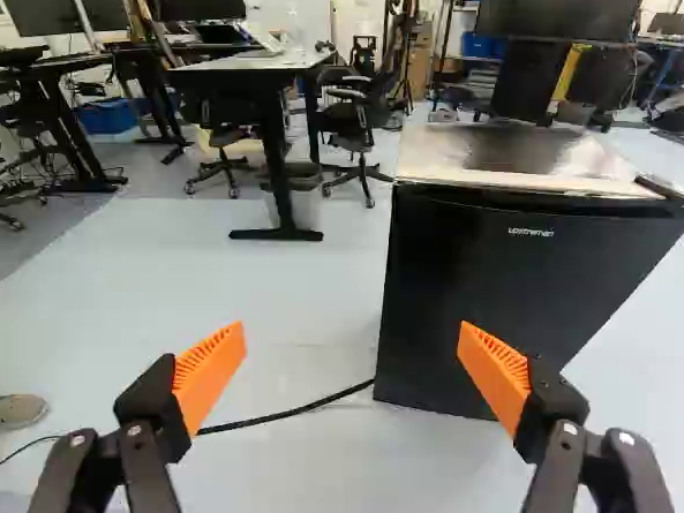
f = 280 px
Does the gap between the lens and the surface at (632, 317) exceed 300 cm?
no
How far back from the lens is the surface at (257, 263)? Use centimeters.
about 155.7 cm
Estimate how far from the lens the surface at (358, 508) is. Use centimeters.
about 72.2 cm
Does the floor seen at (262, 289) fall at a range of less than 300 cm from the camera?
yes
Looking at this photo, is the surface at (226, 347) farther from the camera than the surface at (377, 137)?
no
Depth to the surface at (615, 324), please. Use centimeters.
about 113.1 cm
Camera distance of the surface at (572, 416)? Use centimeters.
about 10.4 cm
